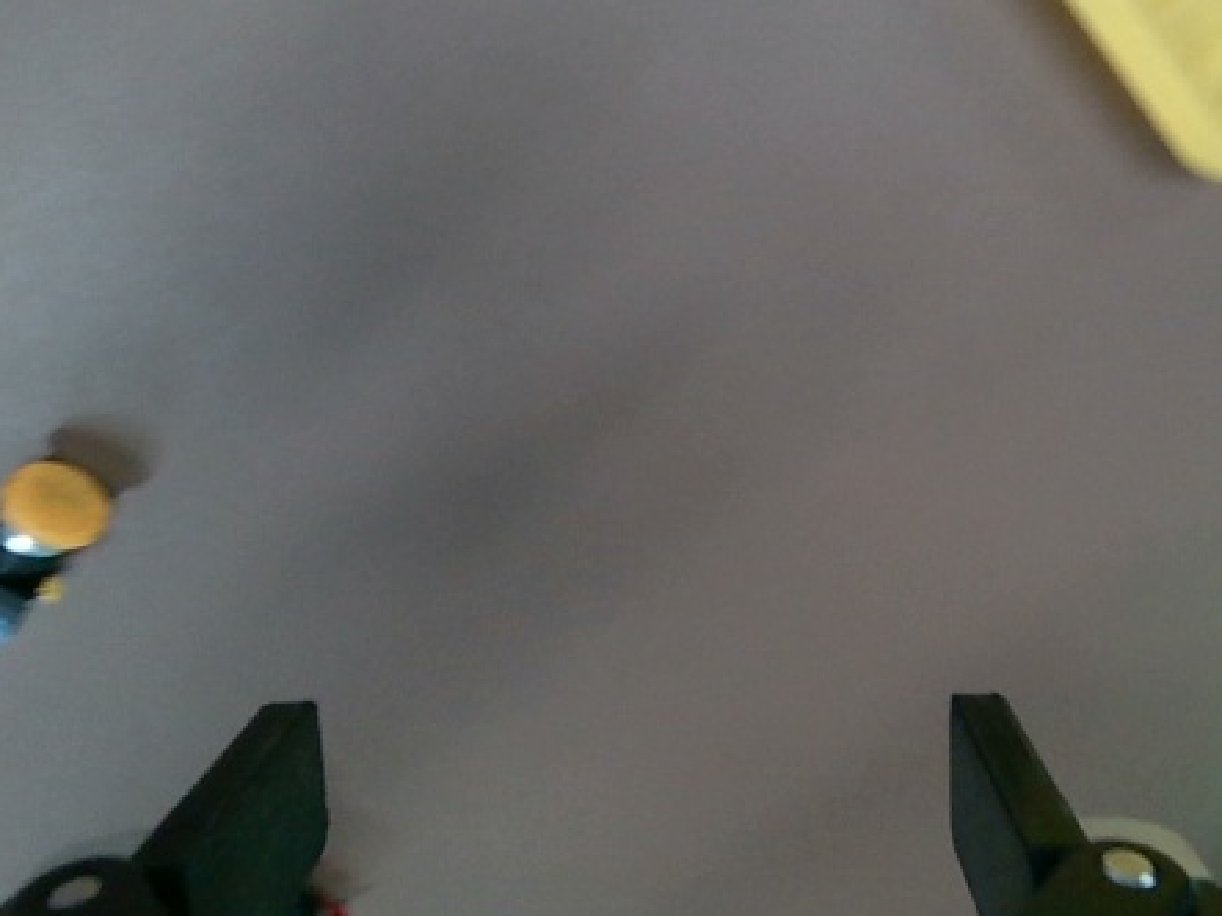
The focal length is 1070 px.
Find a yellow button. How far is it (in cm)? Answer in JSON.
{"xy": [53, 503], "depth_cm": 39.2}
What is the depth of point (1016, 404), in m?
0.454
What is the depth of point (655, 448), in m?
0.440
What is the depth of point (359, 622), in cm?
46.2
